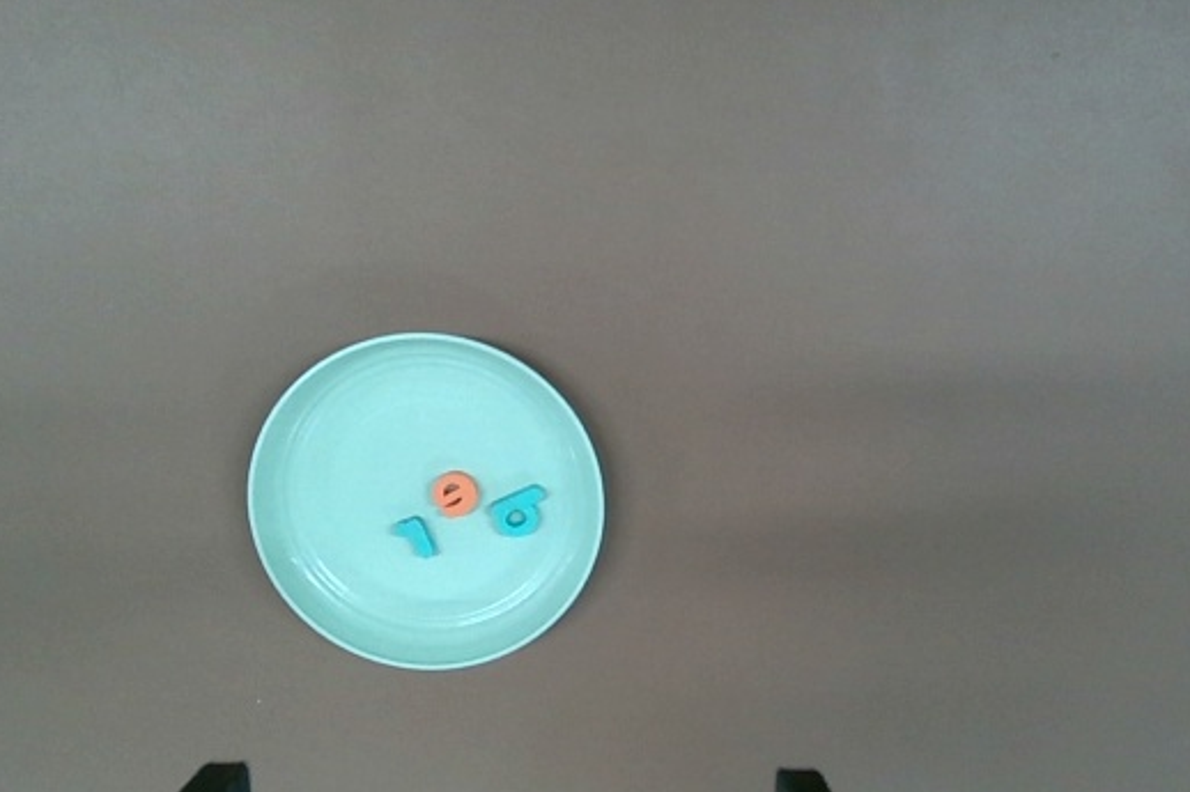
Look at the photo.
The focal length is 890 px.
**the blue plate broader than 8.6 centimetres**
Yep

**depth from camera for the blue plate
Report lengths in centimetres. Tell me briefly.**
The blue plate is at a depth of 51.8 centimetres.

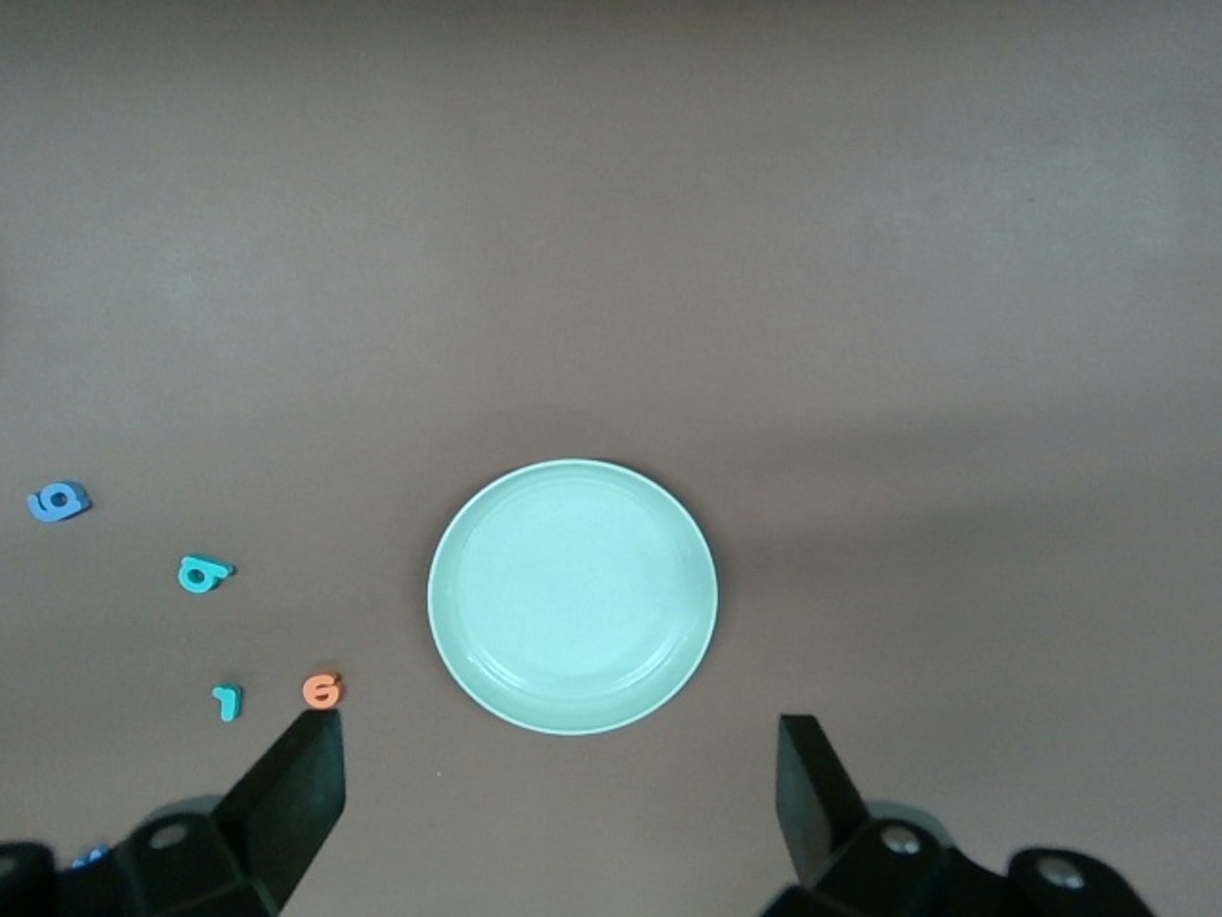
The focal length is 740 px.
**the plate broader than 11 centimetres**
Yep

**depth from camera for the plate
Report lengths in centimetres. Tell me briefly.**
The plate is at a depth of 52.6 centimetres.

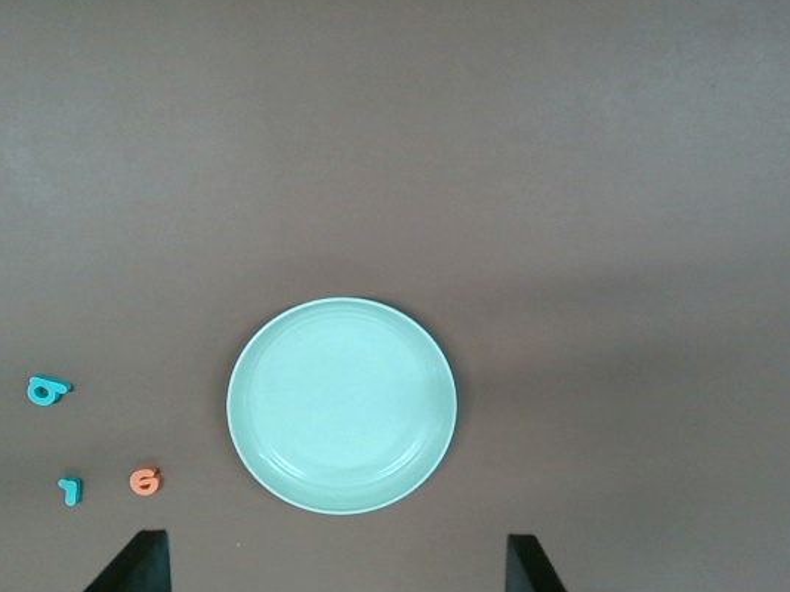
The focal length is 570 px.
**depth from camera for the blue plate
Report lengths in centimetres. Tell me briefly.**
The blue plate is at a depth of 51.5 centimetres.

